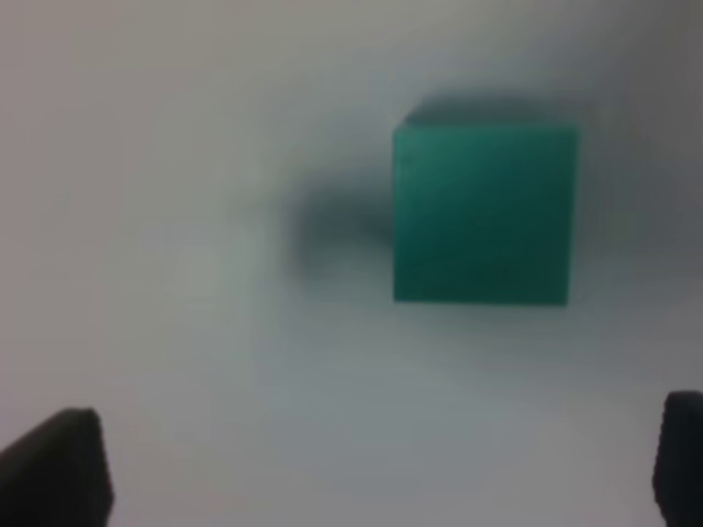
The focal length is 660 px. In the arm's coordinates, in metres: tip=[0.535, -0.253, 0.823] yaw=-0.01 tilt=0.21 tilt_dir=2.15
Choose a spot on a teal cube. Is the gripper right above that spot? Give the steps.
Teal cube: at (483, 213)
Going straight down, the gripper lands at: (393, 323)
Offset right in the picture ≈ 0.022 m
Offset up in the picture ≈ 0.035 m
Picture right, in the arm's axes = (cos(yaw), sin(yaw)) = (cos(-0.01), sin(-0.01)) = (1.000, -0.010)
Picture up, in the arm's axes = (-sin(yaw), cos(yaw)) = (0.010, 1.000)
Move = offset right × picture right + offset up × picture up = 0.022 × (1.000, -0.010) + 0.035 × (0.010, 1.000) = (0.022, 0.035) m
Goal = tip + move = (0.535, -0.253) + (0.022, 0.035) = (0.557, -0.218) m
Length of the move = √(0.022² + 0.035²) = 0.041 m
Lined up (within 0.02 m)? 0.041 ≥ 0.02, so no
